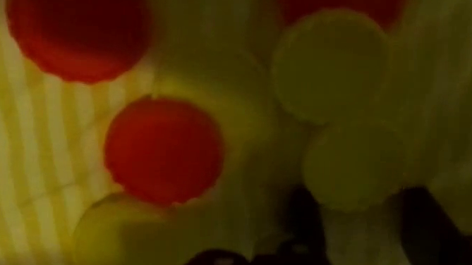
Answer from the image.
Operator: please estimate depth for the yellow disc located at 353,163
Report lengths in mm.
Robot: 142
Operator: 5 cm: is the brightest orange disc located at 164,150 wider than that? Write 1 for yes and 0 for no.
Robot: 0
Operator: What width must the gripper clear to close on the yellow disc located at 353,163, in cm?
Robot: 2.9
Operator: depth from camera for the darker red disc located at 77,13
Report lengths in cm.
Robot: 11.7
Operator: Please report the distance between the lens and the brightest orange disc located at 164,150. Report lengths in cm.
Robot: 13.3
